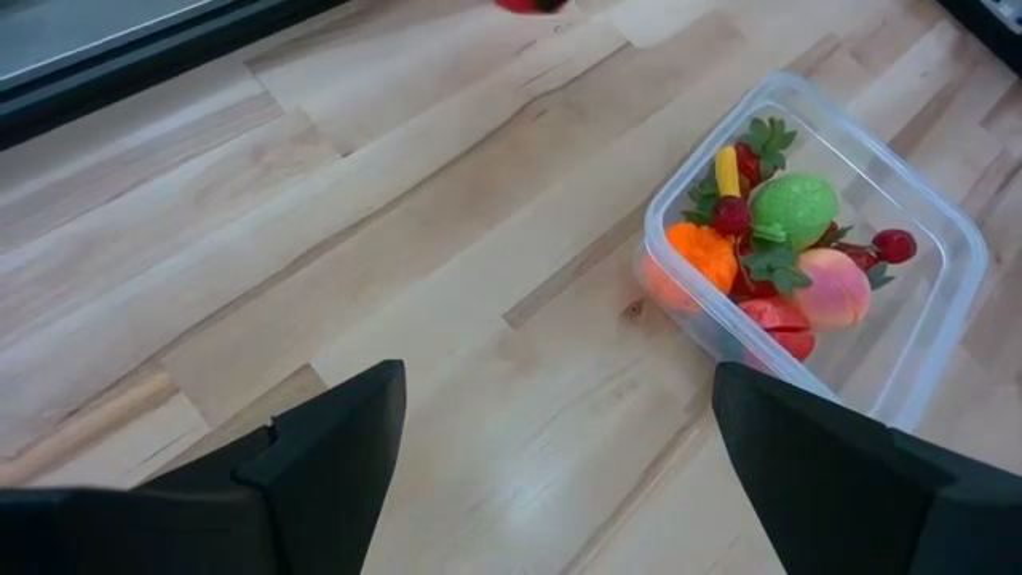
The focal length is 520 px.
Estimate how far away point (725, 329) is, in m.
0.259
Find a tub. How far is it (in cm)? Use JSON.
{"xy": [805, 254], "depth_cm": 31.0}
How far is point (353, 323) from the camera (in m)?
0.275
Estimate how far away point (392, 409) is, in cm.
9.6
